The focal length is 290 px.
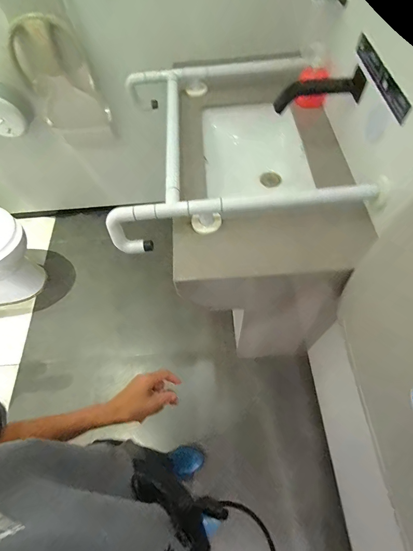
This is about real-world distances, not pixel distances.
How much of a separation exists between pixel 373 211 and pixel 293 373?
0.863 m

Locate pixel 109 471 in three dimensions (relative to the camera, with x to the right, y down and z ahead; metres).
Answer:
(-0.117, 0.236, 0.348)

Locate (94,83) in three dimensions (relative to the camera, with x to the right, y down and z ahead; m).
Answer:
(-0.447, -0.766, 1.154)

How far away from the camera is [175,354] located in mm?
1467

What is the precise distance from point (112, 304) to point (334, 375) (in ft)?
3.629

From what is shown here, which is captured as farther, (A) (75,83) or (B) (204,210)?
(A) (75,83)

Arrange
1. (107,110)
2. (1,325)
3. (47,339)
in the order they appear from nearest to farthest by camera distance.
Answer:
(107,110) < (47,339) < (1,325)

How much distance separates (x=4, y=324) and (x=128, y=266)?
829 mm

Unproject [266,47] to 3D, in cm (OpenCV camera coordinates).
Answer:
(24.8, -93.5, 118.7)

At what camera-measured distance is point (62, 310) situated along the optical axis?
1.525m

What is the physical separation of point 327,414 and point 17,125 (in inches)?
71.56

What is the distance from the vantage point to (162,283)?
4.919 ft

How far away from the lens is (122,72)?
1.174 meters

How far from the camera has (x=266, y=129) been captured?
1.009 meters

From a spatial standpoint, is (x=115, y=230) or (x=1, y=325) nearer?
(x=115, y=230)

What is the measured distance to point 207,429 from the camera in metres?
1.384

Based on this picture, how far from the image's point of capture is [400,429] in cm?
60.6

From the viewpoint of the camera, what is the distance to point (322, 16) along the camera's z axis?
107.3 centimetres

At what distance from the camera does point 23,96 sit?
4.007ft

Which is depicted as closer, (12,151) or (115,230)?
(115,230)

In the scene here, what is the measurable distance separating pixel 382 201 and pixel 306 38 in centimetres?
89.4

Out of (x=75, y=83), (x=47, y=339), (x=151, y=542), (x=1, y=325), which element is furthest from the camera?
(x=1, y=325)

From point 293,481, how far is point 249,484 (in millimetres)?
193
